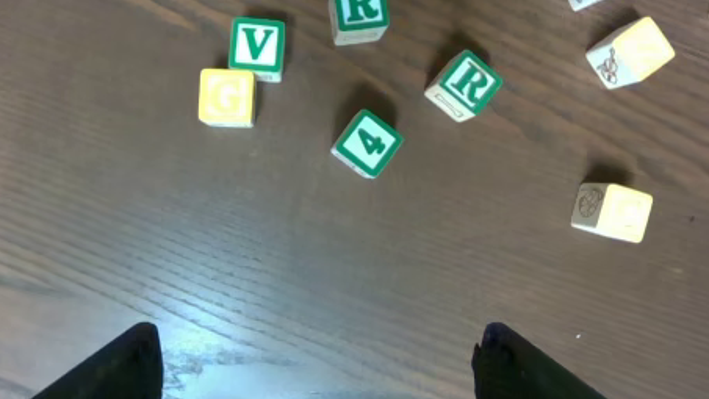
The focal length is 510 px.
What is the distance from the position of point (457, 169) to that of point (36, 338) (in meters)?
0.286

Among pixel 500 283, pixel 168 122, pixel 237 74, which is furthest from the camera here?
pixel 500 283

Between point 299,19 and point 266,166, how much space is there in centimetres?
9.6

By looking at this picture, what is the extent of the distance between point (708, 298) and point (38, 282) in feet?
1.432

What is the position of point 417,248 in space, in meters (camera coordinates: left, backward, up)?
(-0.039, -0.333, -0.031)

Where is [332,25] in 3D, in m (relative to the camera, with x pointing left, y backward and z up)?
(0.014, -0.311, 0.108)

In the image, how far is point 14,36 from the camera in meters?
0.294

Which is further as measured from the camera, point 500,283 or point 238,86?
point 500,283

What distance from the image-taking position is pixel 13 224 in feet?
0.981

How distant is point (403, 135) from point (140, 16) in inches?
7.19

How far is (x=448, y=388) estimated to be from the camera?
1.116ft

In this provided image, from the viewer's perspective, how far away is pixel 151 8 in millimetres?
304

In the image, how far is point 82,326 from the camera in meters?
0.307

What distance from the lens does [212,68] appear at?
0.311 metres

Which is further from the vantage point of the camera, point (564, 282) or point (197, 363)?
point (564, 282)

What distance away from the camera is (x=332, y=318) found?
32.8cm

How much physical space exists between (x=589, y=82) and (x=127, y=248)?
317 mm

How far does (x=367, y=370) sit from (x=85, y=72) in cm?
25.9

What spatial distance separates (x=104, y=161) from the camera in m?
0.305

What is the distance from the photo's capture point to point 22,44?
0.295 metres

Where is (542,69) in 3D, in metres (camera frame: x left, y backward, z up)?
(-0.123, -0.339, 0.086)

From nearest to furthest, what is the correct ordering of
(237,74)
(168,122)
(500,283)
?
(237,74), (168,122), (500,283)

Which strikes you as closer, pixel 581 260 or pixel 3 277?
pixel 3 277
